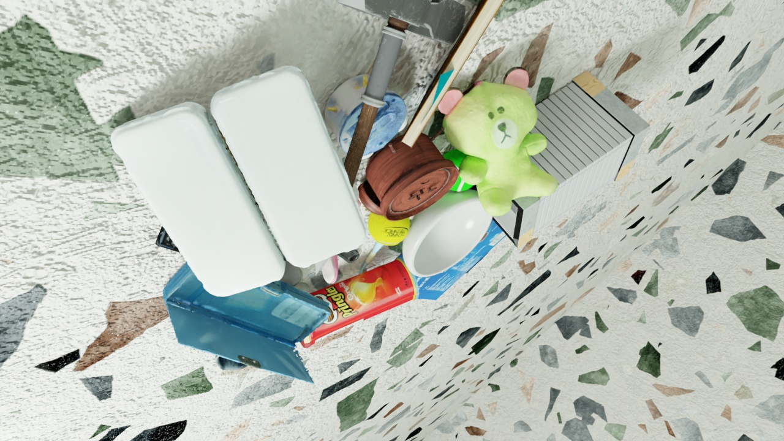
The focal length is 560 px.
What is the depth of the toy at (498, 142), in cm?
79.5
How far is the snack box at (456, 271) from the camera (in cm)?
111.8
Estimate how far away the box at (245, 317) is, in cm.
75.1
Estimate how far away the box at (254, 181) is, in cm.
54.4
